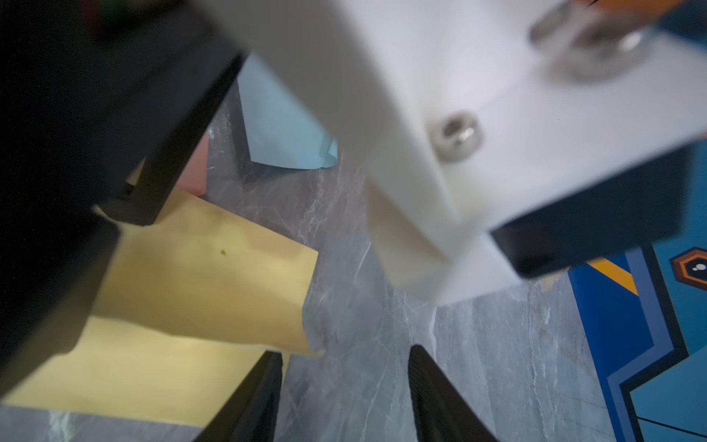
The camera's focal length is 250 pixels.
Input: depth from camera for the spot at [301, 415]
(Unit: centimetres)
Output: approximately 12.6 centimetres
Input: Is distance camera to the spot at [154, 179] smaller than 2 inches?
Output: nope
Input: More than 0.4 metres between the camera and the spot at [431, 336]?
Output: nope
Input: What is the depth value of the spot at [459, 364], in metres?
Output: approximately 0.195 metres
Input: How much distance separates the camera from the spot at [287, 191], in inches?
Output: approximately 5.7 inches
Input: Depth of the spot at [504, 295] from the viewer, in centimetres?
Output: approximately 25.1 centimetres
